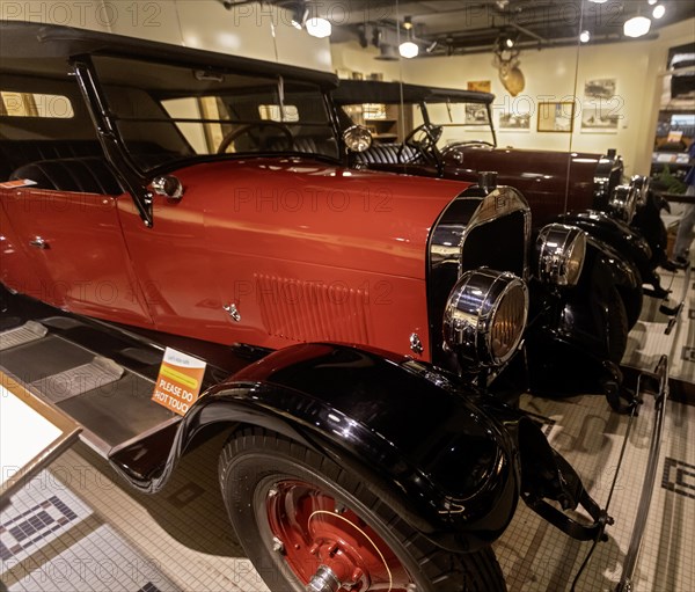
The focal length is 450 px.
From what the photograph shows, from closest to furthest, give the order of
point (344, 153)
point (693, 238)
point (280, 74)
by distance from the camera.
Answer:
point (280, 74)
point (344, 153)
point (693, 238)

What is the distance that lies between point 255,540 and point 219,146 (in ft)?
6.63

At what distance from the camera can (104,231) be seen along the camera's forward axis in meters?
2.11

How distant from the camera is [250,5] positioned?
15.0ft

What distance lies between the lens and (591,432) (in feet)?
7.64

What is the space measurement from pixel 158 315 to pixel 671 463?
8.33ft

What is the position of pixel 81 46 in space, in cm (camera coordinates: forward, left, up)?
(167, 98, 92)

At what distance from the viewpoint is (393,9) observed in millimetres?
4281

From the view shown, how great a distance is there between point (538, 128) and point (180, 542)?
12.7 ft

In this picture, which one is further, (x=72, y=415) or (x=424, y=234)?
(x=72, y=415)

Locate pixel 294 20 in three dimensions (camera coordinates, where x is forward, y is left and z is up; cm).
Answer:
(393, 46, 240)

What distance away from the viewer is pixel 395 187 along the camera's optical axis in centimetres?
163

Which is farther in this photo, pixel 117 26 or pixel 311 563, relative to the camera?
pixel 117 26

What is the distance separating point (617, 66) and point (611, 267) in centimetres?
178

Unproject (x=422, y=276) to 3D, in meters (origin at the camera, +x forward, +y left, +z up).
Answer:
(1.40, -0.23, 0.06)

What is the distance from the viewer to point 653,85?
3.12 metres

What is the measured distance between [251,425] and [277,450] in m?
0.13

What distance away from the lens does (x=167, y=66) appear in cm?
206

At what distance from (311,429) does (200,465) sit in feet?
4.62

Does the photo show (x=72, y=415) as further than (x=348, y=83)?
No

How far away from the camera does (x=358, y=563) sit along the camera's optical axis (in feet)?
4.28

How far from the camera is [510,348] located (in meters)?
1.43

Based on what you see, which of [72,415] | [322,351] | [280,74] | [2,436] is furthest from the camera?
[280,74]
